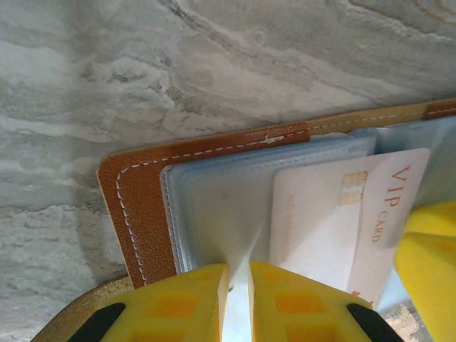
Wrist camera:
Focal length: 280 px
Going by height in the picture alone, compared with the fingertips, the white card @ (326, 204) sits higher.
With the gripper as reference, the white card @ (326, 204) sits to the right.
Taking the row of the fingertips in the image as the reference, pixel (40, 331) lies below it.
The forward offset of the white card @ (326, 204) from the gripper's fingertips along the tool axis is 0.7 centimetres.
